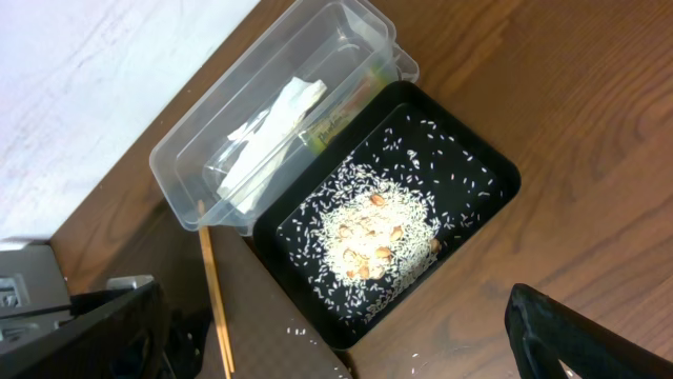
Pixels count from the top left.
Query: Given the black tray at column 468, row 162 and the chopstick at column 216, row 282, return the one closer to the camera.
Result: black tray
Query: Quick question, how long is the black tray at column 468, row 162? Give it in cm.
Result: 28.7
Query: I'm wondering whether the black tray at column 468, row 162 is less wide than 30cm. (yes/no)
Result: yes
